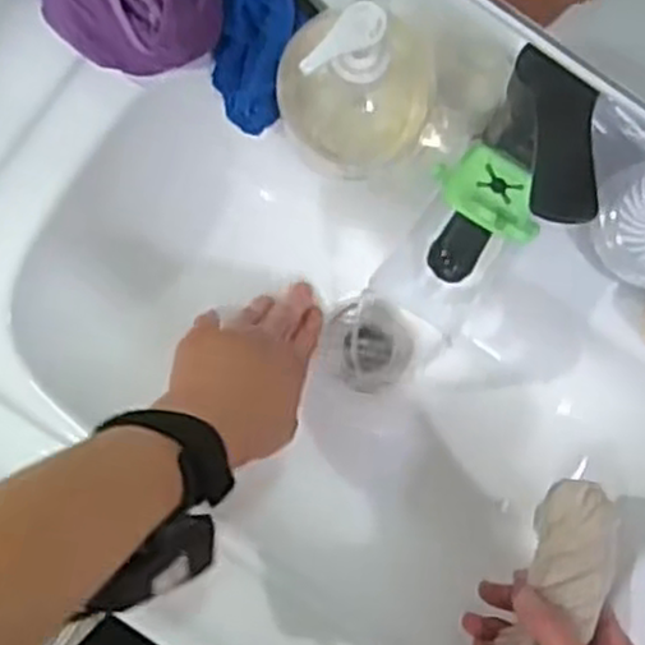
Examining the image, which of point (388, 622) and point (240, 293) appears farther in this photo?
point (240, 293)

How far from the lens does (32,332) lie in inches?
22.54

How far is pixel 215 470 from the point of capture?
43.7 cm

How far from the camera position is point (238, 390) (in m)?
0.537

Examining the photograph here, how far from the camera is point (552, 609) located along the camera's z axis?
0.496 meters

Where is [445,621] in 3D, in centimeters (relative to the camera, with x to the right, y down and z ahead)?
(7.5, 18.3, 57.5)

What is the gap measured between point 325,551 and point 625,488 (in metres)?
0.193

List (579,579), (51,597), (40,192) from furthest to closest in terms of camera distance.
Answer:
(40,192) → (579,579) → (51,597)

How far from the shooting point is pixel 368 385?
65.3cm

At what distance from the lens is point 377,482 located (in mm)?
627

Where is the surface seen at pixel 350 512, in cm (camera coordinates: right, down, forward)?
(1.9, 12.4, 61.4)

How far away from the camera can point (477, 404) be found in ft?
2.091

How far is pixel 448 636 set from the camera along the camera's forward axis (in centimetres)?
56.8

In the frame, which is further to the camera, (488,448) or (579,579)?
(488,448)

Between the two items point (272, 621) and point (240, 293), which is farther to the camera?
point (240, 293)

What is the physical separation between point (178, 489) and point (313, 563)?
7.60 inches

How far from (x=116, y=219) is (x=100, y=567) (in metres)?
0.274

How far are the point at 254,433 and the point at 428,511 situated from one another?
6.05 inches

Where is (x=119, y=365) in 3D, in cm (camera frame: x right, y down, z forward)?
(-13.1, 2.8, 61.6)

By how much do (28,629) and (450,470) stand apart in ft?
1.169

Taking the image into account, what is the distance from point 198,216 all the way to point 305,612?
259mm

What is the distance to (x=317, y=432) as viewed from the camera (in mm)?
634

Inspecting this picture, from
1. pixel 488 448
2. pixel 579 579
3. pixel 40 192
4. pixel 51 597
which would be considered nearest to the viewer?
pixel 51 597
